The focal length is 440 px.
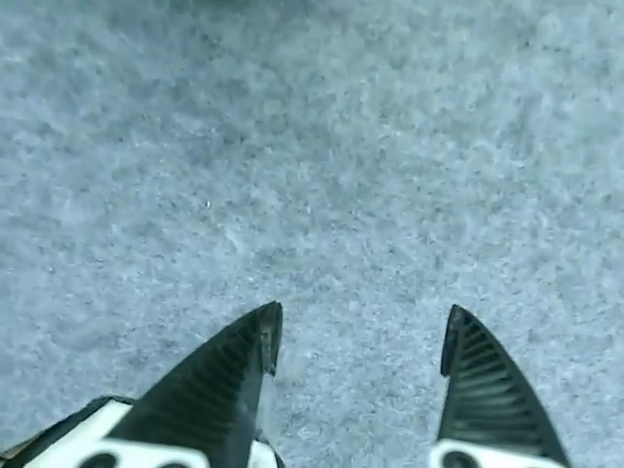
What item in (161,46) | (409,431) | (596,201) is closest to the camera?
(161,46)

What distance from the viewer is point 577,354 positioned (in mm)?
172

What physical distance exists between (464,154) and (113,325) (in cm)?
13.5

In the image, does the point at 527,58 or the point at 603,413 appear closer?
the point at 527,58

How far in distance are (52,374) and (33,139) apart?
0.083 m

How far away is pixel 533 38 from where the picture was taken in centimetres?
13.9

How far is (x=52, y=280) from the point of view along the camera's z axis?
5.93 inches

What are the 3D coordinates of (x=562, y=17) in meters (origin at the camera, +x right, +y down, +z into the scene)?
(0.075, -0.068, 0.138)

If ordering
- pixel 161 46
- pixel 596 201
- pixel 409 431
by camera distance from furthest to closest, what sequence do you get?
pixel 409 431 > pixel 596 201 > pixel 161 46

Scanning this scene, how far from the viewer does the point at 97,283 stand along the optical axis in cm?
15.2

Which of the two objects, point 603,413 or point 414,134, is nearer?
point 414,134

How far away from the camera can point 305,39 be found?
0.135 m

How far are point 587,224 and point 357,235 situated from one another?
8.2 centimetres

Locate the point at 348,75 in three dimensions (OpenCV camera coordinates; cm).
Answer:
(0.8, -5.0, 13.9)

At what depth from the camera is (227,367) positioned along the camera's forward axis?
98 millimetres

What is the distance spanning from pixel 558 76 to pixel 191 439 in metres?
0.147

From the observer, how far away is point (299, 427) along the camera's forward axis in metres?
0.174

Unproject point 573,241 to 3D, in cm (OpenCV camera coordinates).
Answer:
(9.0, 0.2, 15.9)

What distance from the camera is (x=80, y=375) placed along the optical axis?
158 mm

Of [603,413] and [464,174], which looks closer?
[464,174]

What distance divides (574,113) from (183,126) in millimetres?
128

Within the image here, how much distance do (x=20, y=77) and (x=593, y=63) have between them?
18.0 cm

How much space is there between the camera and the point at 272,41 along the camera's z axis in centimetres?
13.5
